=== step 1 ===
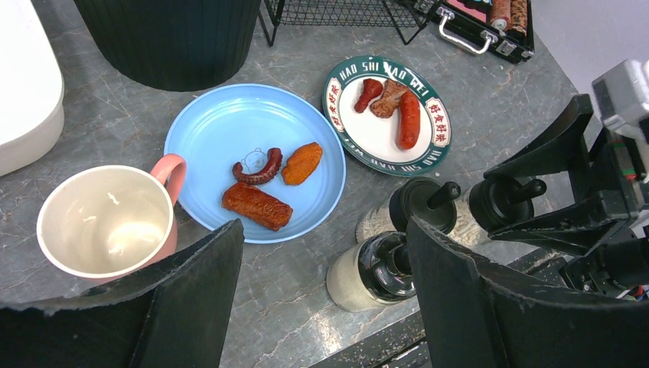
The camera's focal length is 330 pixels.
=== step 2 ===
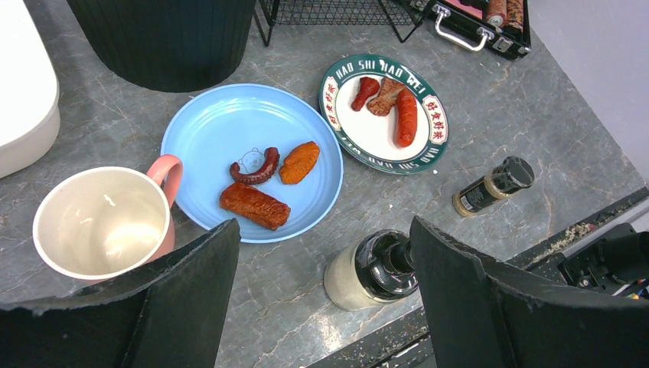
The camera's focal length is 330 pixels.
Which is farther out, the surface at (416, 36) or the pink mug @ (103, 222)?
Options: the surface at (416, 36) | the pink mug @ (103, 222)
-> the surface at (416, 36)
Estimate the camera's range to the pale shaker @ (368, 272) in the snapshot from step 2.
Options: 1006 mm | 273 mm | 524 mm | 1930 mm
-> 273 mm
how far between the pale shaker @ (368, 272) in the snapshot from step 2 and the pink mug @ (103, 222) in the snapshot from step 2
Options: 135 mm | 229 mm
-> 229 mm
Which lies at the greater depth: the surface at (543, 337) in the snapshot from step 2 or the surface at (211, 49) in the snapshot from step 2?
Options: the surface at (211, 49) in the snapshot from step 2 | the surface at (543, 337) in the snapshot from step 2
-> the surface at (211, 49) in the snapshot from step 2
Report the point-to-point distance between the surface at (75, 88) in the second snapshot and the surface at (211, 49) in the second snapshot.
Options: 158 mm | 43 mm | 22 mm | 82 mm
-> 158 mm
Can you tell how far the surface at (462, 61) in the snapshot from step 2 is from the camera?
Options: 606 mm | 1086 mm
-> 606 mm
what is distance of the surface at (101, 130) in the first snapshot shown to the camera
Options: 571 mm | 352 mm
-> 352 mm
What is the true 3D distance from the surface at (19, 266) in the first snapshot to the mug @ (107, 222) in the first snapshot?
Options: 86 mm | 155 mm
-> 86 mm
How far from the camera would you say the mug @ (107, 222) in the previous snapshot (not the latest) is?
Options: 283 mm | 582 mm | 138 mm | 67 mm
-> 283 mm
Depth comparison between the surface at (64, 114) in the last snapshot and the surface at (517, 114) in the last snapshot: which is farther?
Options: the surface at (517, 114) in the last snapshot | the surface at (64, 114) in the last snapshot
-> the surface at (517, 114) in the last snapshot
